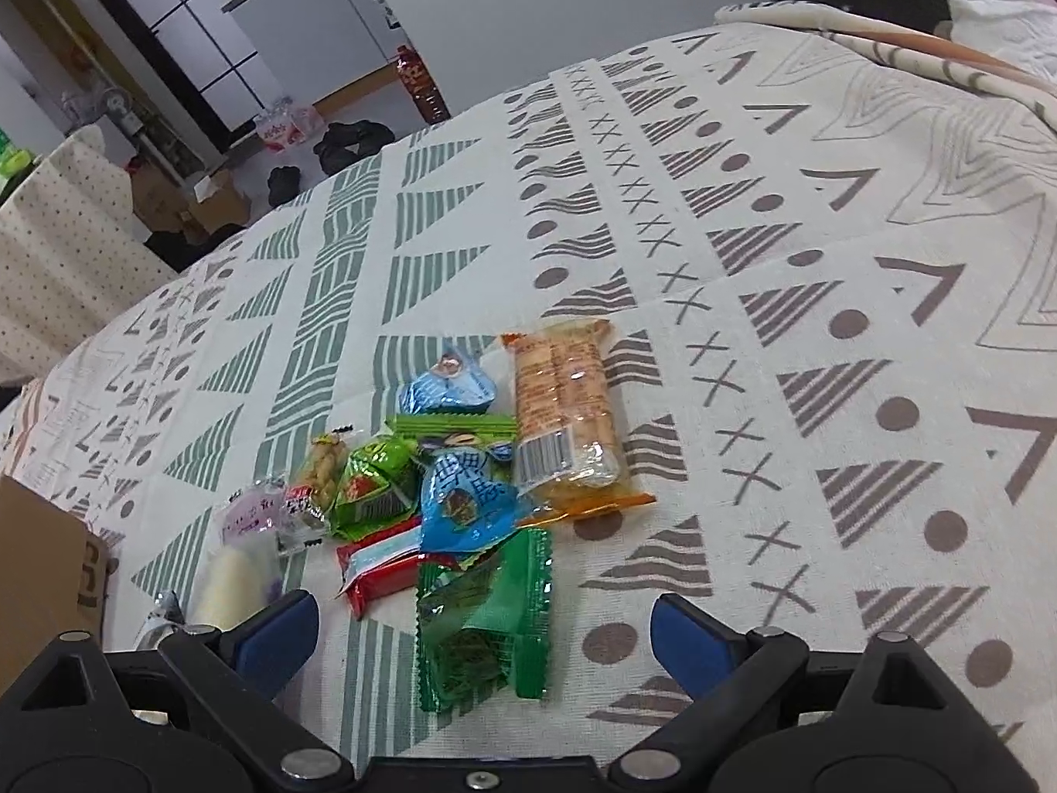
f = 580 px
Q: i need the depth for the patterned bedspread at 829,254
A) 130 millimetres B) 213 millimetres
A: B)
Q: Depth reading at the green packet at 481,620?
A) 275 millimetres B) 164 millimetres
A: B)
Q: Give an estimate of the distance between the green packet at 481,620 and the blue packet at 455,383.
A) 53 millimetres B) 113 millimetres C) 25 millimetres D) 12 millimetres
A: B)
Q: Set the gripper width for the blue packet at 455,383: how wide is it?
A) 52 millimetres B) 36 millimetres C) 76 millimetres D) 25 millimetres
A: B)
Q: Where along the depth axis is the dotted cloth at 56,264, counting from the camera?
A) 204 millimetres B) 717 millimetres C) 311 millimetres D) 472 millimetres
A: B)
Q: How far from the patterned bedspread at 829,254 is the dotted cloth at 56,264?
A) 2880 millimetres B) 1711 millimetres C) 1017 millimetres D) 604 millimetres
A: C)
